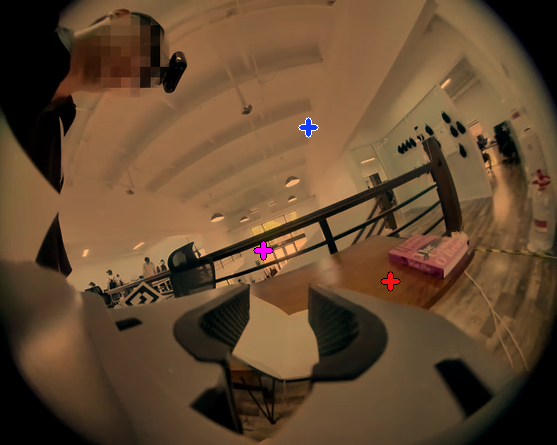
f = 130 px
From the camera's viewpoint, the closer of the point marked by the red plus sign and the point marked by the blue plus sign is the point marked by the red plus sign.
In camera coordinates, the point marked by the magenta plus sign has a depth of 7.19m.
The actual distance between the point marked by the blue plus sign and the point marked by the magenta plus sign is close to 6.14m.
